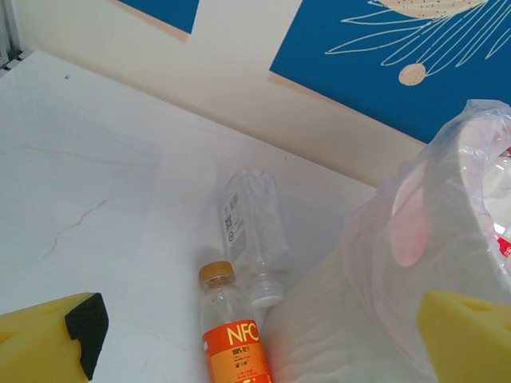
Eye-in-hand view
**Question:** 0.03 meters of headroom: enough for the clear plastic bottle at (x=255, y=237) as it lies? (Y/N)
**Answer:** N

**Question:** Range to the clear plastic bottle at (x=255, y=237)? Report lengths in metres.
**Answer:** 0.356 meters from the camera.

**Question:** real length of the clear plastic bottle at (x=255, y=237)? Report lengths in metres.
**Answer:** Approximately 0.168 meters.

